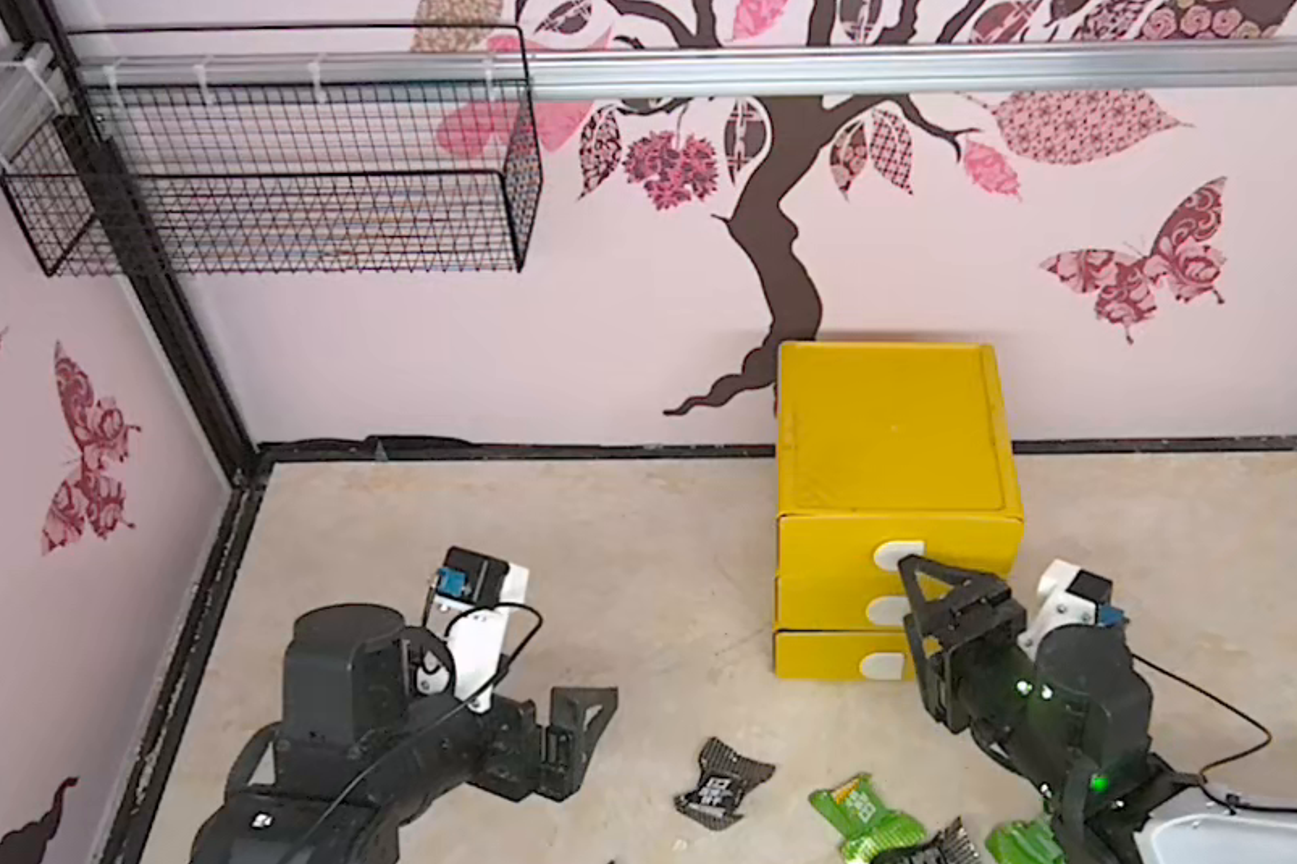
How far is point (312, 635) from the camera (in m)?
0.601
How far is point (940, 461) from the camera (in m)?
0.922
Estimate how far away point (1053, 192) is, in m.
1.065
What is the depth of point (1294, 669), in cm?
106.3
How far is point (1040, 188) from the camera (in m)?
1.061
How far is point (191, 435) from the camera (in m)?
1.202
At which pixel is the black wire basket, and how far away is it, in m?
(112, 180), 0.997 m
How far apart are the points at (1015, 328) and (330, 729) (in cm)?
83.0
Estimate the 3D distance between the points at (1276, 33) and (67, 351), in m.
1.023
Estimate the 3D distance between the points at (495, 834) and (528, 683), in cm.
14.4
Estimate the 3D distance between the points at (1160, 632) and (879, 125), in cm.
52.7
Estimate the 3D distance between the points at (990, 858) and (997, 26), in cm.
67.2
